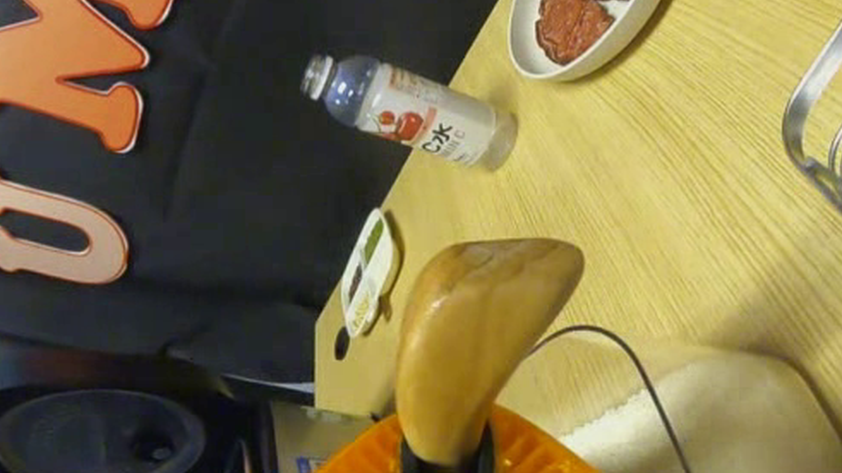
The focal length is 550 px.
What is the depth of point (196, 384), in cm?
37.2
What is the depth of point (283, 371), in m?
1.229
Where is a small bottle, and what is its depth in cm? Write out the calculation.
Position in the image: (395, 105)
Edges: (305, 70), (509, 149)
Apparent span = sqrt((509 - 305)^2 + (149 - 70)^2) = 219 px
True span: about 19.9 cm
Distance from the camera = focal length * true span / apparent span = 550 * 19.9 / 219 = 50.0 cm
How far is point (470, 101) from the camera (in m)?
0.492
